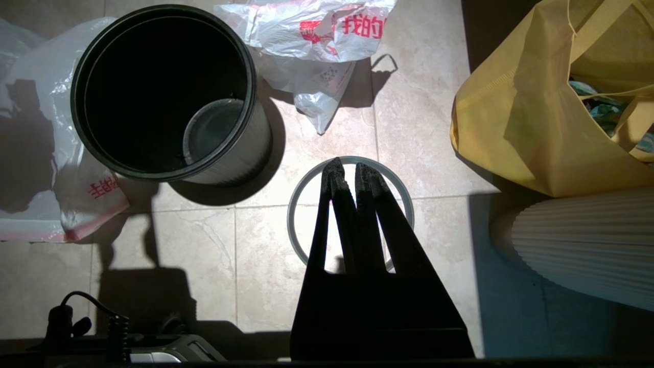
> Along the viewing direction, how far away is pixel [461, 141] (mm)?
~634 millimetres
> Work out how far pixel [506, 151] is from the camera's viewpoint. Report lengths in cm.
~55.8 centimetres
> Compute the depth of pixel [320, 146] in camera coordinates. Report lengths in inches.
~26.9 inches
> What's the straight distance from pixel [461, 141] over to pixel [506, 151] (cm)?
~9.3 centimetres
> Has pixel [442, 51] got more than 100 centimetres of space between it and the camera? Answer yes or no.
no
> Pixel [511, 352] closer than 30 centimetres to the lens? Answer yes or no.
no
